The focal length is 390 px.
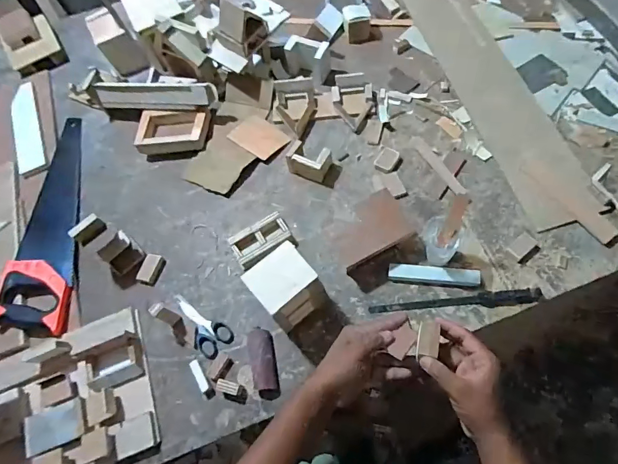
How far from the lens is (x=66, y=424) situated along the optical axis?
68.1 cm

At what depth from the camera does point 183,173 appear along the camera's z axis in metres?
0.898

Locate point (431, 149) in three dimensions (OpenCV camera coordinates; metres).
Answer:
(0.274, -0.183, 0.852)

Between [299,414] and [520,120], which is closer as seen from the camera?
[299,414]

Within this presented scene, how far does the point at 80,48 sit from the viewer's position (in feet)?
3.592

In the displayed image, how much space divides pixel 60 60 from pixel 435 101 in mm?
1005

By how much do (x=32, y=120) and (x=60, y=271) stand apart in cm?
43.0

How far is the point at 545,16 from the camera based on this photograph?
3.253 feet

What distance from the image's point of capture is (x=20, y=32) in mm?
1138

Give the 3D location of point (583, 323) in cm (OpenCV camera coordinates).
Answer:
(103.8, 34.7, 139.4)

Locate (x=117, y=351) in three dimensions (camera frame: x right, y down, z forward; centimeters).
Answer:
(-32.7, 20.7, 71.5)

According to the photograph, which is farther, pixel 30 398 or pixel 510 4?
pixel 510 4

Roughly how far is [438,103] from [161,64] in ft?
2.261

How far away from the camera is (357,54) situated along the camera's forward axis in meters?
1.004

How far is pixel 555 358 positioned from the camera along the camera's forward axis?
1.401 meters

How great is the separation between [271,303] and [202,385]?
0.684ft

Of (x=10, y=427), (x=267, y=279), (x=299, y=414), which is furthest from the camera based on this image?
(x=10, y=427)

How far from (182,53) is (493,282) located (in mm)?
810

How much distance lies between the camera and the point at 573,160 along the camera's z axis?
770 millimetres

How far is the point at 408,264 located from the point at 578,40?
767 millimetres

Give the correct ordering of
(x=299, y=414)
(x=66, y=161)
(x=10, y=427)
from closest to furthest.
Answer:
(x=299, y=414) → (x=10, y=427) → (x=66, y=161)

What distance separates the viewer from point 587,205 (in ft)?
2.384

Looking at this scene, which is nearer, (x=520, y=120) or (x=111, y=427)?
(x=111, y=427)
